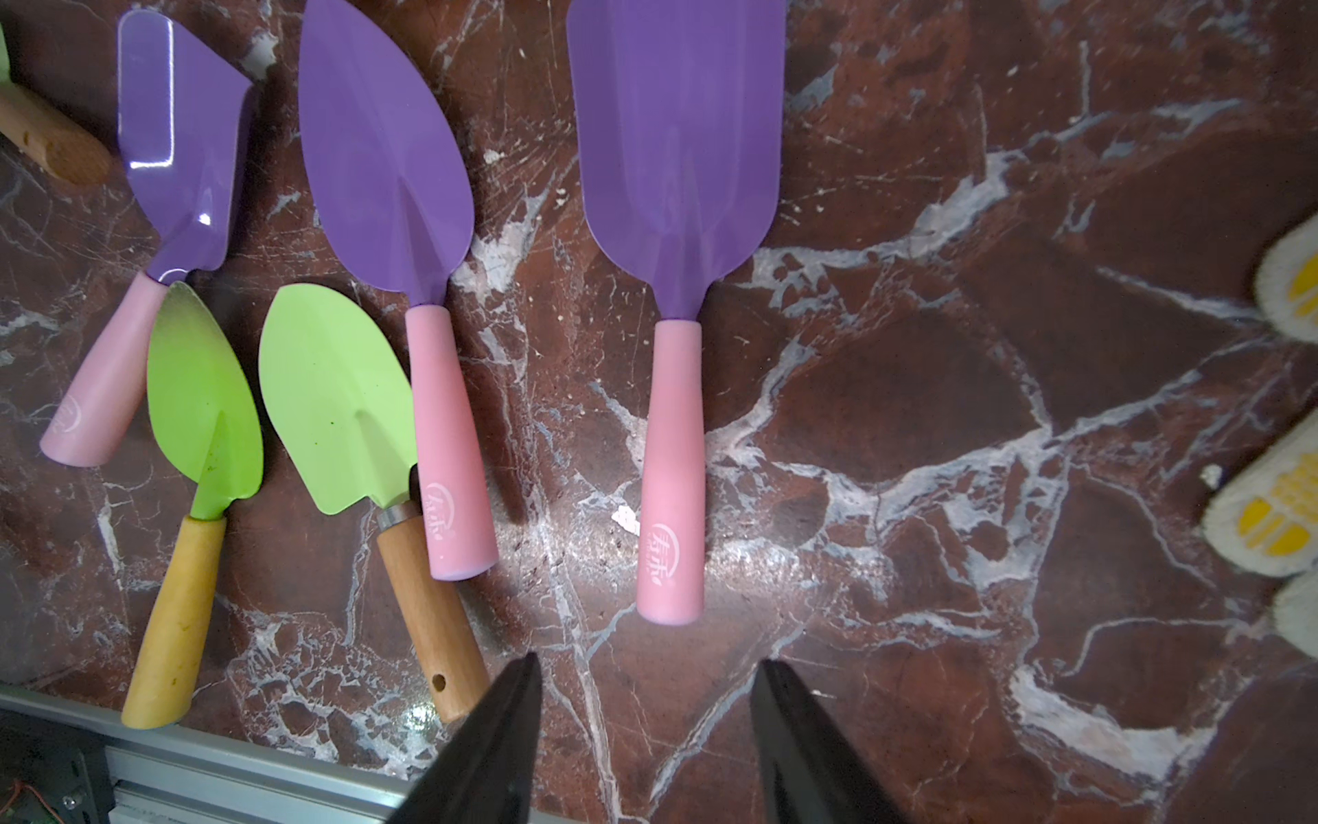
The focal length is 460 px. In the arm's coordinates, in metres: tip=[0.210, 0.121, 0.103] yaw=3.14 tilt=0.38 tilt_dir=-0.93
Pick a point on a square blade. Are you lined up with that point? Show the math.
Square blade: pixel (678, 141)
Where the gripper would land: (694, 534)
Offset right in the picture ~ -0.010 m
Offset up in the picture ~ 0.126 m
Picture right, in the arm's axes = (cos(yaw), sin(yaw)) = (cos(3.14), sin(3.14)) = (-1.000, 0.002)
Picture up, in the arm's axes = (-sin(yaw), cos(yaw)) = (-0.002, -1.000)
Move = offset right * picture right + offset up * picture up = -0.010 * (-1.000, 0.002) + 0.126 * (-0.002, -1.000) = (0.010, -0.126) m
Goal = tip + move = (0.210, 0.121) + (0.010, -0.126) = (0.220, -0.005) m
Length of the move = sqrt(0.010**2 + (-0.126)**2) = 0.126 m
Lined up (within 0.02 m)? 0.126 >= 0.02, so no
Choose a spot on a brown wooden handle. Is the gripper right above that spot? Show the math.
Brown wooden handle: pixel (429, 605)
Where the gripper would land: (694, 534)
Offset right in the picture ~ -0.112 m
Offset up in the picture ~ -0.042 m
Picture right, in the arm's axes = (cos(yaw), sin(yaw)) = (cos(3.14), sin(3.14)) = (-1.000, 0.002)
Picture up, in the arm's axes = (-sin(yaw), cos(yaw)) = (-0.002, -1.000)
Move = offset right * picture right + offset up * picture up = -0.112 * (-1.000, 0.002) + (-0.042) * (-0.002, -1.000) = (0.112, 0.042) m
Goal = tip + move = (0.210, 0.121) + (0.112, 0.042) = (0.322, 0.163) m
Length of the move = sqrt(0.112**2 + 0.042**2) = 0.120 m
Lined up (within 0.02 m)? 0.120 >= 0.02, so no
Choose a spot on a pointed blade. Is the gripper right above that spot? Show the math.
Pointed blade: pixel (377, 141)
Where the gripper would land: (694, 534)
Offset right in the picture ~ -0.133 m
Offset up in the picture ~ 0.136 m
Picture right, in the arm's axes = (cos(yaw), sin(yaw)) = (cos(3.14), sin(3.14)) = (-1.000, 0.002)
Picture up, in the arm's axes = (-sin(yaw), cos(yaw)) = (-0.002, -1.000)
Move = offset right * picture right + offset up * picture up = -0.133 * (-1.000, 0.002) + 0.136 * (-0.002, -1.000) = (0.133, -0.136) m
Goal = tip + move = (0.210, 0.121) + (0.133, -0.136) = (0.343, -0.015) m
Length of the move = sqrt(0.133**2 + (-0.136)**2) = 0.190 m
Lined up (within 0.02 m)? 0.190 >= 0.02, so no
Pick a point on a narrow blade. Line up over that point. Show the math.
Narrow blade: pixel (187, 164)
Where the gripper would land: (694, 534)
Offset right in the picture ~ -0.237 m
Offset up in the picture ~ 0.135 m
Picture right, in the arm's axes = (cos(yaw), sin(yaw)) = (cos(3.14), sin(3.14)) = (-1.000, 0.002)
Picture up, in the arm's axes = (-sin(yaw), cos(yaw)) = (-0.002, -1.000)
Move = offset right * picture right + offset up * picture up = -0.237 * (-1.000, 0.002) + 0.135 * (-0.002, -1.000) = (0.237, -0.135) m
Goal = tip + move = (0.210, 0.121) + (0.237, -0.135) = (0.447, -0.014) m
Length of the move = sqrt(0.237**2 + (-0.135)**2) = 0.273 m
Lined up already (within 0.02 m)? 0.273 >= 0.02, so no
